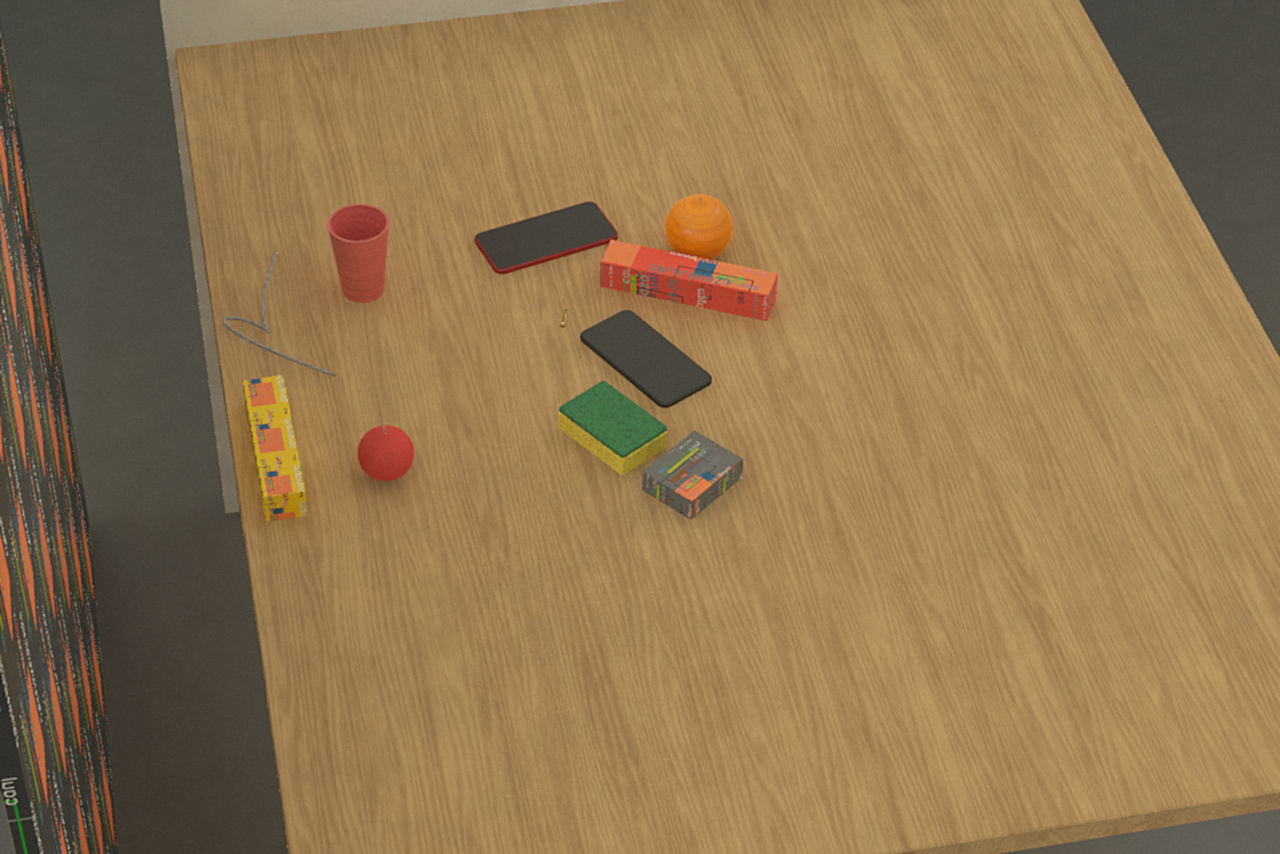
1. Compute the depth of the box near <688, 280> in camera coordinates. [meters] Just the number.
3.13
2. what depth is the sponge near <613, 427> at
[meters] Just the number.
2.96
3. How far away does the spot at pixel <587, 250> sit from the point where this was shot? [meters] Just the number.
3.22
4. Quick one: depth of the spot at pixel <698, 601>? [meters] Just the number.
2.82
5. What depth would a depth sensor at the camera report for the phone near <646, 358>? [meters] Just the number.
3.08
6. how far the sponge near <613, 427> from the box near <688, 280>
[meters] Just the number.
0.25
